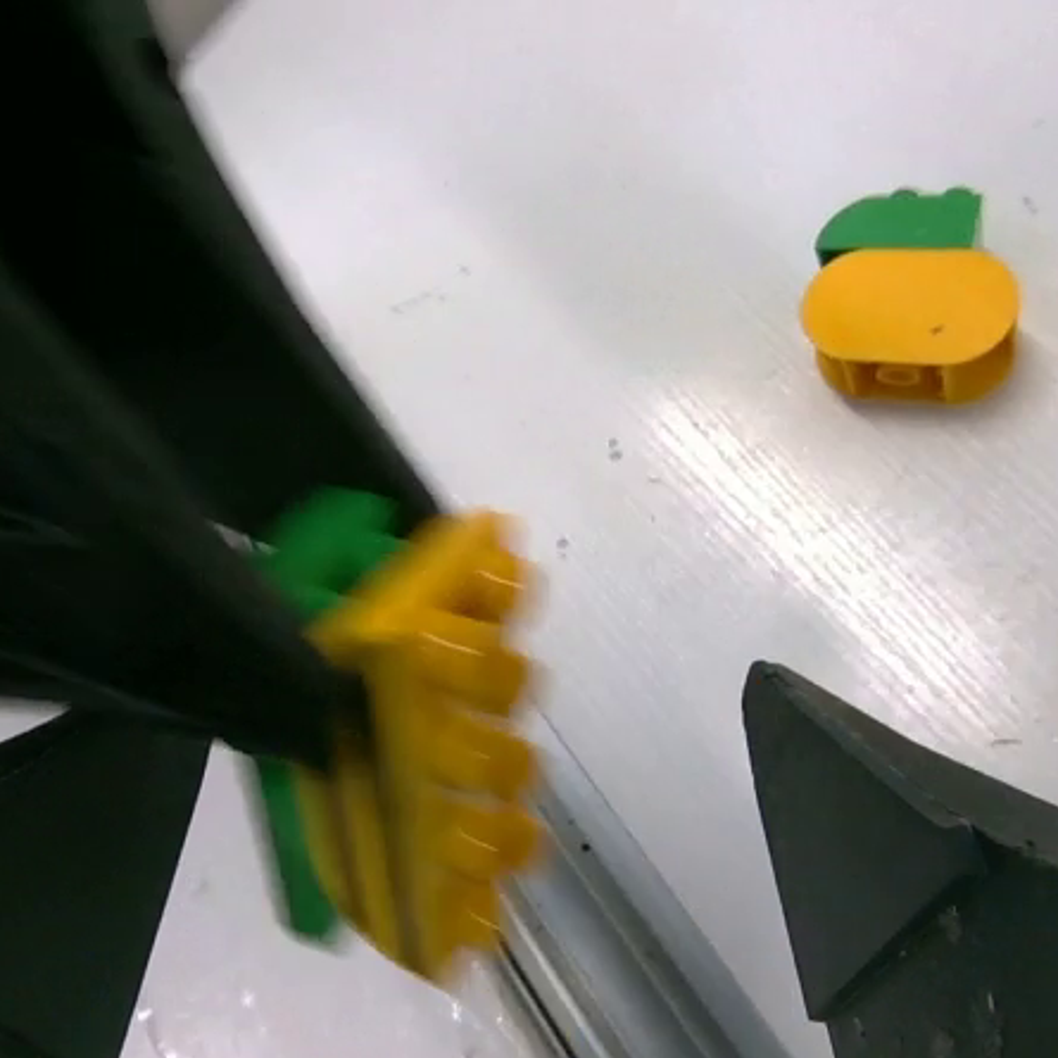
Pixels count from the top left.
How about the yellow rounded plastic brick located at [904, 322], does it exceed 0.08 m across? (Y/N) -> N.
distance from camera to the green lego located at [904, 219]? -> Approx. 0.292 m.
